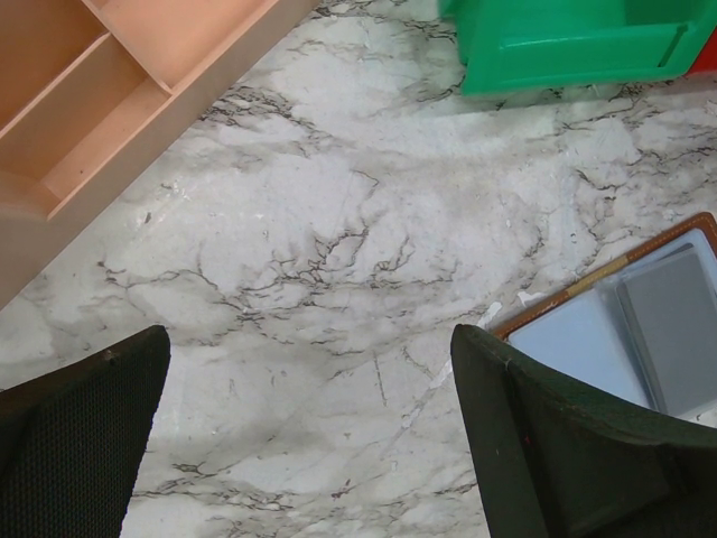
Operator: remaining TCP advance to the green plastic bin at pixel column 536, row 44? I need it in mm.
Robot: 147 mm ahead.
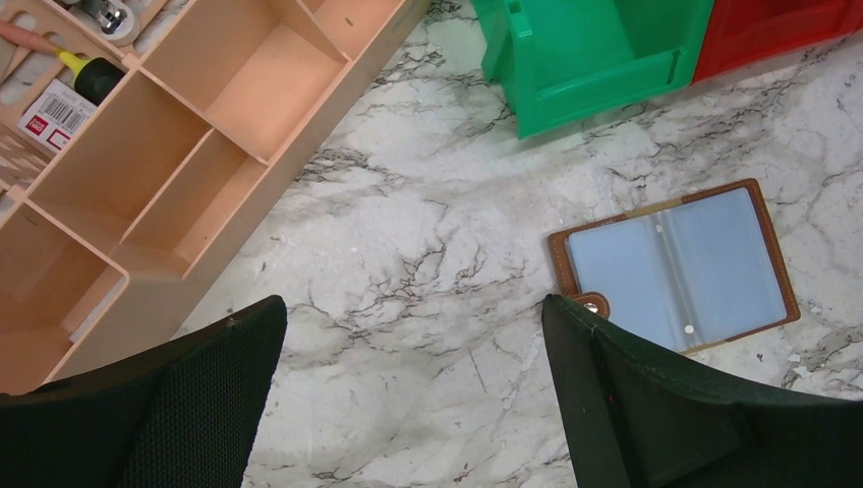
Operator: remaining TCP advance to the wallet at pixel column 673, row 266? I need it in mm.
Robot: 99 mm ahead.
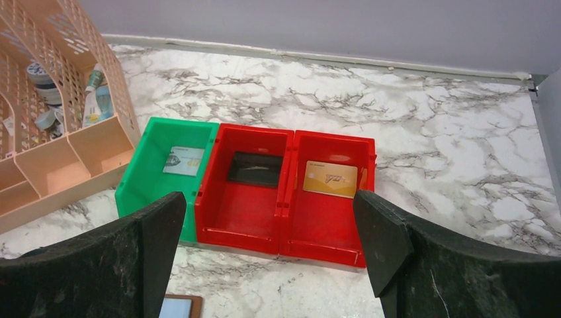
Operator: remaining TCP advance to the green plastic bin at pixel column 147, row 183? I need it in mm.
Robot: 190 mm ahead.
